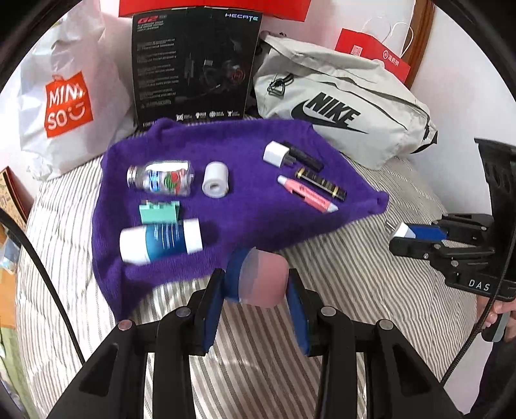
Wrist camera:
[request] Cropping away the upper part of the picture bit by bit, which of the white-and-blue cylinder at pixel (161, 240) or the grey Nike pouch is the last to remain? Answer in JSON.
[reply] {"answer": "the white-and-blue cylinder"}
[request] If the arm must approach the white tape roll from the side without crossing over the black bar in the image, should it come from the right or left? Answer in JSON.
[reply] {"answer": "left"}
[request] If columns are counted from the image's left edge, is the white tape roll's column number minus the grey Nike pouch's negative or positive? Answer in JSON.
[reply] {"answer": "negative"}
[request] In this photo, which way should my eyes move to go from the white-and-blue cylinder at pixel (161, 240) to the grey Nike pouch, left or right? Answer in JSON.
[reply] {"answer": "right"}
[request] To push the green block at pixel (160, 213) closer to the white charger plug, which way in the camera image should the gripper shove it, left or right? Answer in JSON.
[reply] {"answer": "right"}
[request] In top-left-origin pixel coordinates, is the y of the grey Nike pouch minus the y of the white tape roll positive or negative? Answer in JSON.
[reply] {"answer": "negative"}
